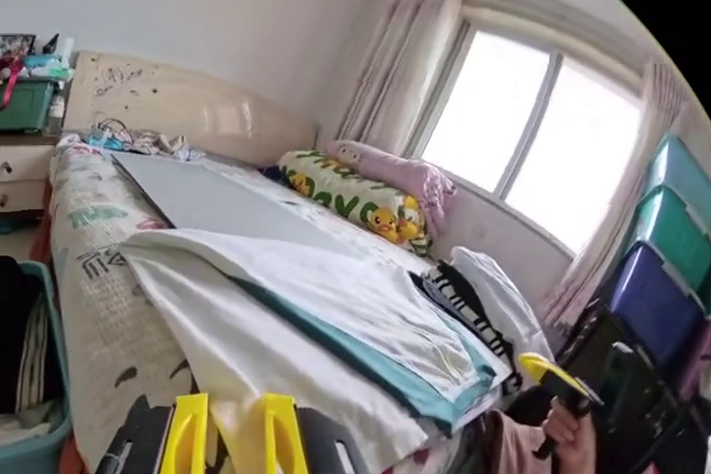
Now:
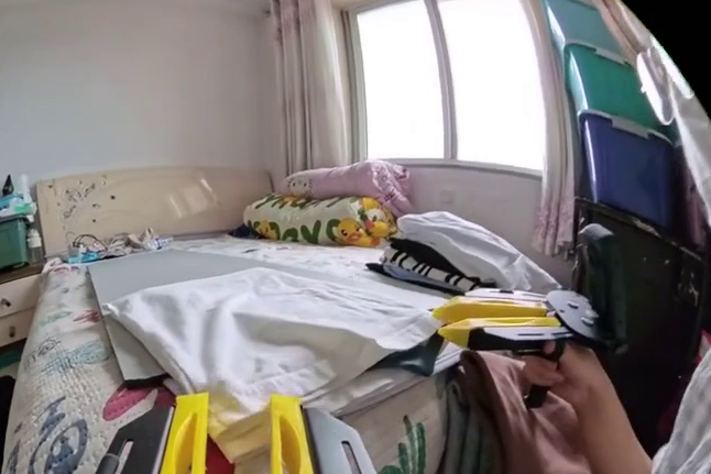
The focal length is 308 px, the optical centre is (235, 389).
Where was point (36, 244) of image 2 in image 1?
[57, 114]
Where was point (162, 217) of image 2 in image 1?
[193, 126]
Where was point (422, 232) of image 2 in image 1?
[470, 270]
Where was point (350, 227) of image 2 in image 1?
[385, 217]
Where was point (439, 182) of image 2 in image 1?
[479, 213]
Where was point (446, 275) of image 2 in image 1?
[476, 318]
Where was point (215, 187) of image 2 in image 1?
[255, 117]
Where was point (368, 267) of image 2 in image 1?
[410, 278]
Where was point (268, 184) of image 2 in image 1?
[312, 136]
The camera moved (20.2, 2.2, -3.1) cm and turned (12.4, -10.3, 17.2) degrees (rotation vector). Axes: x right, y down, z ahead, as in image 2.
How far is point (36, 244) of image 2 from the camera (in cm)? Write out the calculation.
In image 1: (57, 114)
Lens distortion: too large to triangulate
Depth by eye ~ 201.7 cm
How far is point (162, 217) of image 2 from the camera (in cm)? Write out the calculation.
In image 1: (193, 126)
Lens distortion: too large to triangulate
Depth by eye ~ 262.1 cm
